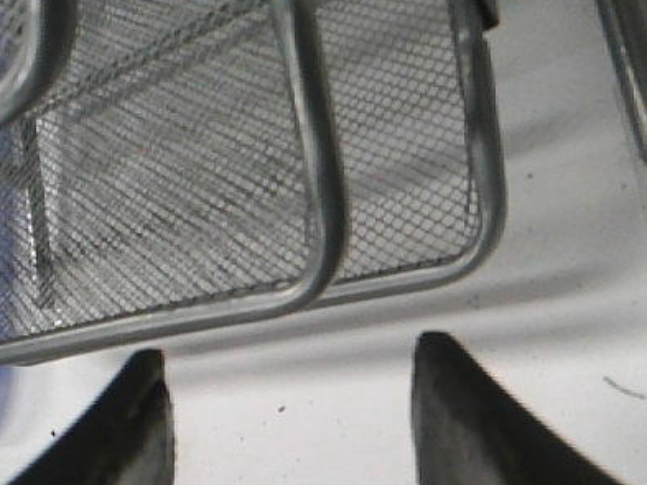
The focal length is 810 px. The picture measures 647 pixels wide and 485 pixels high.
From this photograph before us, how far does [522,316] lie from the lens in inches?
9.17

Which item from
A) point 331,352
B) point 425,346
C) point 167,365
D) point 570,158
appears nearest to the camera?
point 425,346

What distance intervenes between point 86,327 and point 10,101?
10.4cm

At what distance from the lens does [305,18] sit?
12.5 centimetres

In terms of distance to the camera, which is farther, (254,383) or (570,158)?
(254,383)

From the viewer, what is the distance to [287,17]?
124mm

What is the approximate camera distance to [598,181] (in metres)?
0.222

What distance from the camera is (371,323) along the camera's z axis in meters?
0.266

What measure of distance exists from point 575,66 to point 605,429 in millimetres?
98

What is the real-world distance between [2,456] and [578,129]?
319mm

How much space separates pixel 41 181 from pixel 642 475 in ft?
0.950

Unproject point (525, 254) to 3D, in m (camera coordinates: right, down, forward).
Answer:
(0.057, 0.003, 0.234)

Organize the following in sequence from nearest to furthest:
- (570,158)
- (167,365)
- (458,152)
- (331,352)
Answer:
(570,158)
(458,152)
(331,352)
(167,365)

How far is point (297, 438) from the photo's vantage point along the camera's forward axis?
0.922 feet

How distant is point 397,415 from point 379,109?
9.8 cm

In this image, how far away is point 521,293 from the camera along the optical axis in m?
0.233

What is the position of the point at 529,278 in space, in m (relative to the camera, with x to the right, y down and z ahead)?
(0.057, 0.010, 0.232)

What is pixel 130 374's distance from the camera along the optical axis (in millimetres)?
102

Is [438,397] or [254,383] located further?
[254,383]

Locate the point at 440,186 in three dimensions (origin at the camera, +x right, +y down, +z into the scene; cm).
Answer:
(3.6, -1.7, 25.3)

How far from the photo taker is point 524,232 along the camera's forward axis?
23.5cm

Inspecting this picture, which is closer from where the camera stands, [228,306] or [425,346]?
[425,346]

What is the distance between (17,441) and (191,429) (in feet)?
0.429
